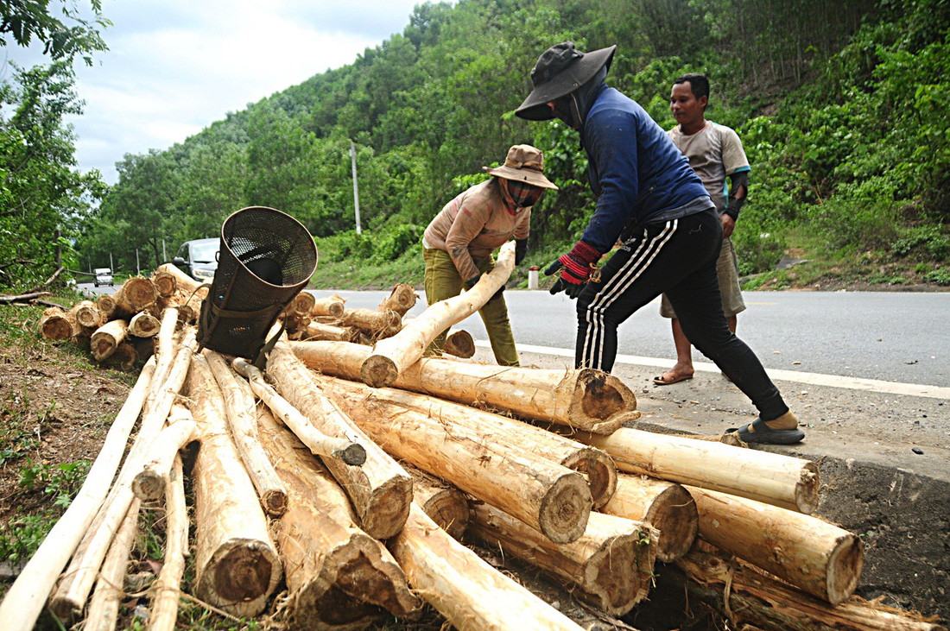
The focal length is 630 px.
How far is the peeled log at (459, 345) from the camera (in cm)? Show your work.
Opposite edges: (443, 347), (475, 348)
Real size ~ 25.3 cm
Size in pixels = sqrt((475 - 443)**2 + (348 - 347)**2) = 32 px
Distance from the camera = focal length * real size / size in pixels = 630 * 25.3 / 32 = 498.1 cm
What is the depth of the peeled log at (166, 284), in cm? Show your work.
Opposite edges: (165, 271), (164, 298)
Real size ~ 27.5 cm
Size in pixels = sqrt((165 - 164)**2 + (298 - 271)**2) = 27 px
Distance from the camera = focal length * real size / size in pixels = 630 * 27.5 / 27 = 641.7 cm
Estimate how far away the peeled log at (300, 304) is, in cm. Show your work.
Opposite edges: (286, 307), (314, 307)
Real size ~ 25.8 cm
Size in pixels = 314 - 286 = 28 px
Distance from the camera = focal length * real size / size in pixels = 630 * 25.8 / 28 = 580.5 cm
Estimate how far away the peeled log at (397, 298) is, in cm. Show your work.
Opposite edges: (378, 308), (419, 296)
Real size ~ 37.2 cm
Size in pixels = sqrt((419 - 378)**2 + (308 - 296)**2) = 43 px
Distance from the camera = focal length * real size / size in pixels = 630 * 37.2 / 43 = 545.0 cm
